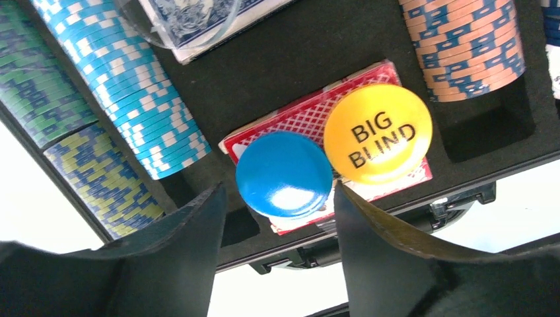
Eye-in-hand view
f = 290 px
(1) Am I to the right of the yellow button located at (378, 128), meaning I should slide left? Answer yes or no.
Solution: no
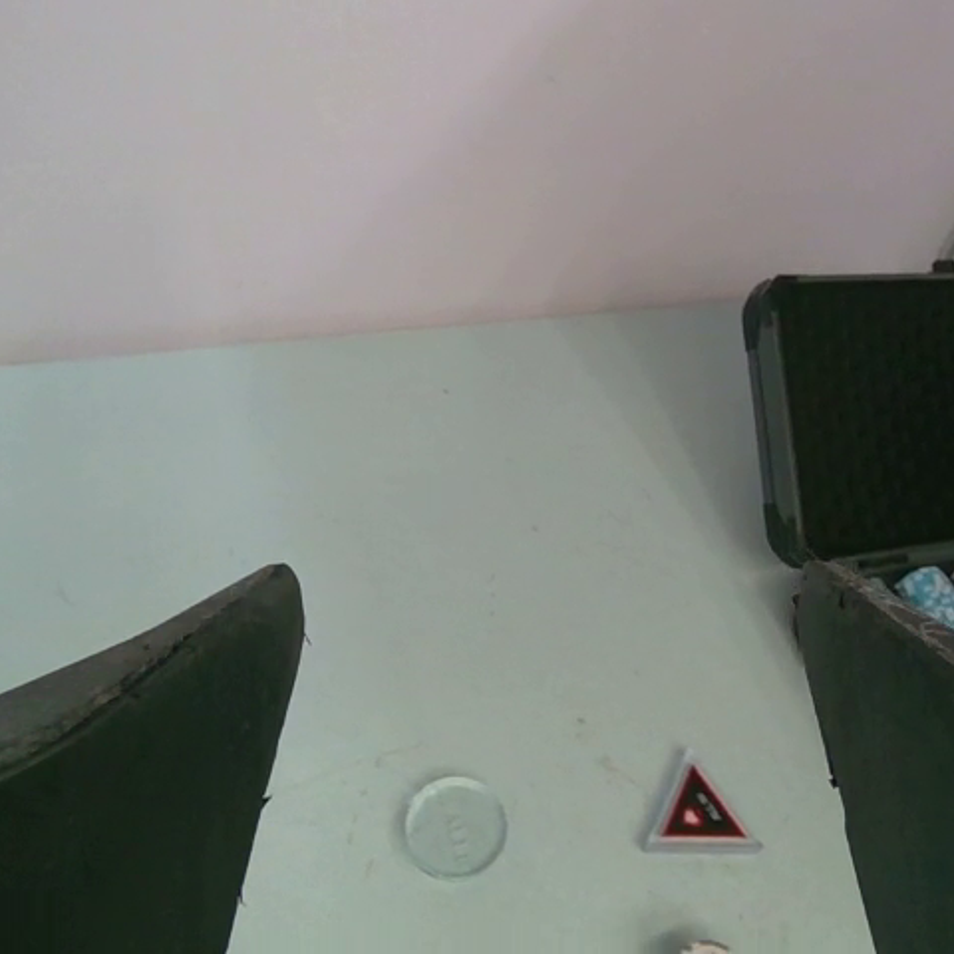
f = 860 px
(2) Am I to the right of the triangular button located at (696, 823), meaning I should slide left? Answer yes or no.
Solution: no
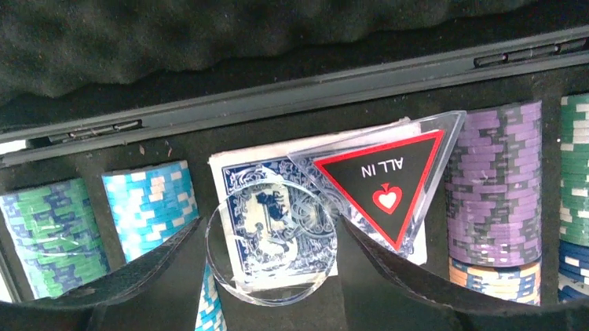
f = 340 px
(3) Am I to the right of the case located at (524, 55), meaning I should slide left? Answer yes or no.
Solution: no
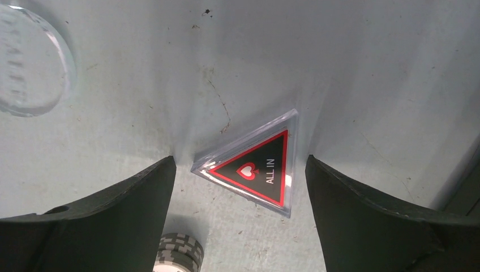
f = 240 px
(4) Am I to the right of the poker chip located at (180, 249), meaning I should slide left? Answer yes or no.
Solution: yes
